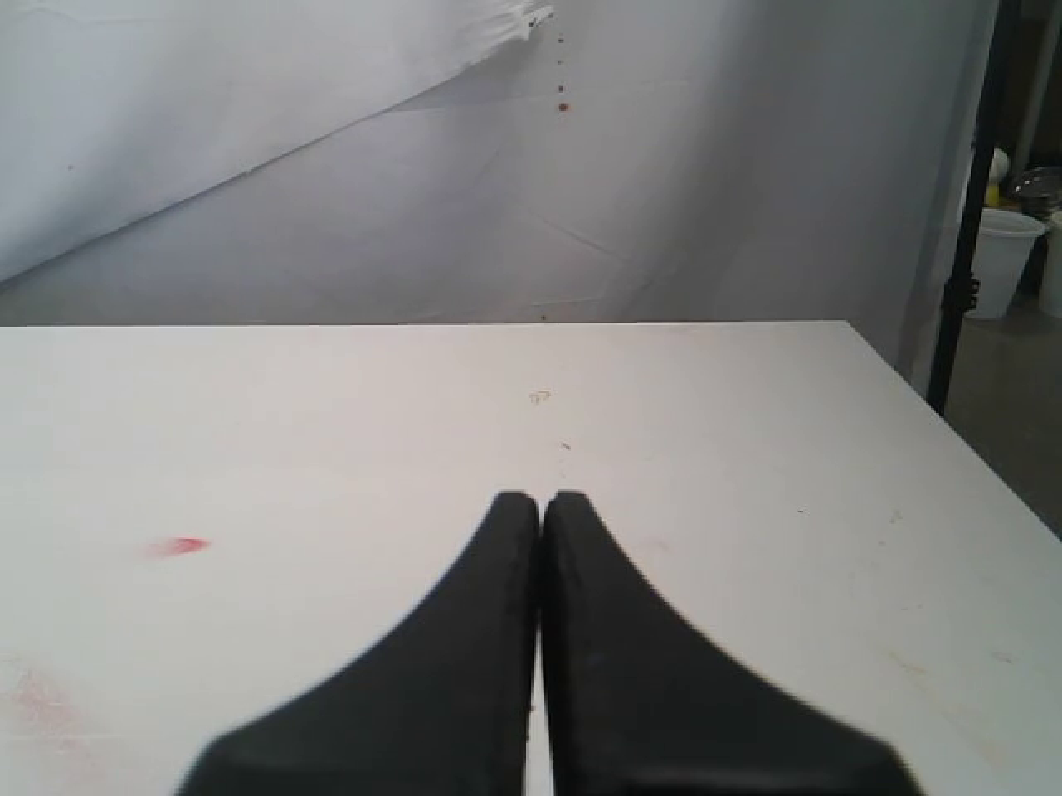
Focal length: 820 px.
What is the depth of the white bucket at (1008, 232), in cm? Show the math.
Real size ≈ 35.5 cm
Edge pixels: (994, 317), (1015, 213)
Apparent size = √((1015 − 994)² + (317 − 213)²) = 106 px
Depth = focal length × real size / apparent size = 820 × 35.5 / 106 = 274.6 cm
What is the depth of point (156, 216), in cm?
93.5
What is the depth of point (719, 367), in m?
0.64
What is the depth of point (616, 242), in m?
0.99
